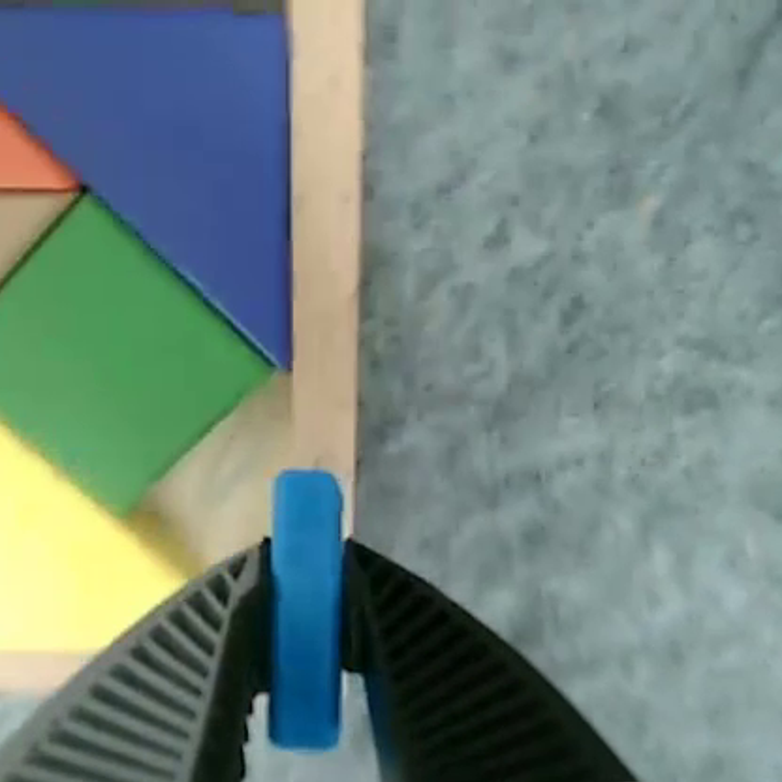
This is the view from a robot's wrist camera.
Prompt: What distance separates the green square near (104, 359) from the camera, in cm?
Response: 12.4

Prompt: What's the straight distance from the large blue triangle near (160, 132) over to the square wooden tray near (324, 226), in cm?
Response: 2.4

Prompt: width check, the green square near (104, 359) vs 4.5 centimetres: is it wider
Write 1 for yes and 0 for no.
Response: 0

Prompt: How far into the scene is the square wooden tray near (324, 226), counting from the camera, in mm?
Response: 116

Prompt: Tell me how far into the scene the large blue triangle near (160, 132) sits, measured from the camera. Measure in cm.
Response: 11.2

